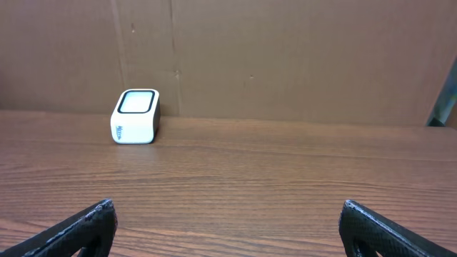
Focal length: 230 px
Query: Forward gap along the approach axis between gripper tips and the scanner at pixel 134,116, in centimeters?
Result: Something like 37.9 centimeters.
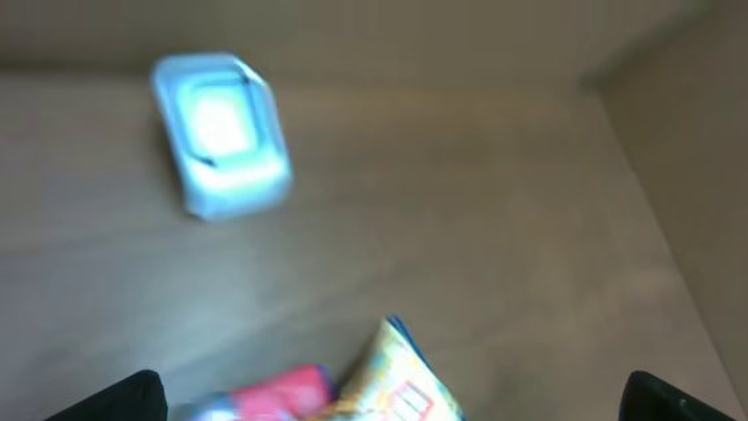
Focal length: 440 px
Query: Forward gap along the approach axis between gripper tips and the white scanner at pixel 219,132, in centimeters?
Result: Something like 31.7 centimeters.
